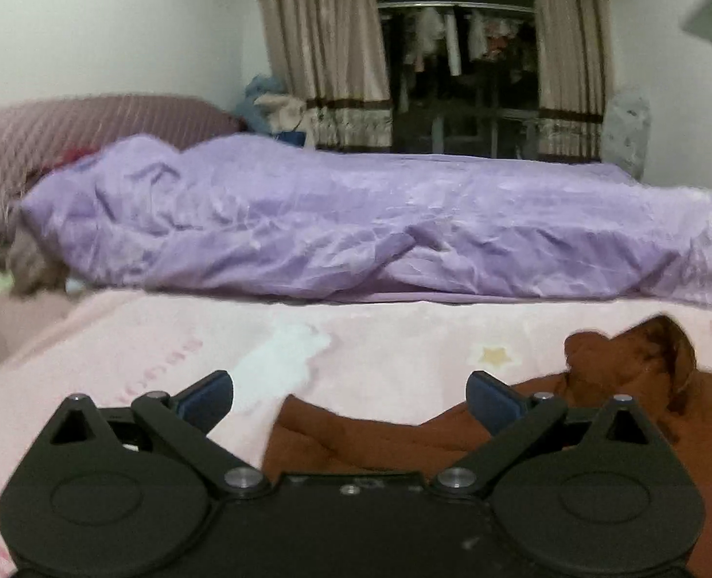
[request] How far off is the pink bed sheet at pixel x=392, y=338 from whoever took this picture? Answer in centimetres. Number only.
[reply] 33.5
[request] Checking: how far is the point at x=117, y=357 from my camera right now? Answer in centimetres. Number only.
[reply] 31.9
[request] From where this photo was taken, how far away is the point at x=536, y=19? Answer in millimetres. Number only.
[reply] 1665
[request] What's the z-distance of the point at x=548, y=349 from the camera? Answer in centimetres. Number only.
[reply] 29.8
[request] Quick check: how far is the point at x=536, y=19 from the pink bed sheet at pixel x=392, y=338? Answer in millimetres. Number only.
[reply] 2521
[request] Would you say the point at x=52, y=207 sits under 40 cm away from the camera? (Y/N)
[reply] N.
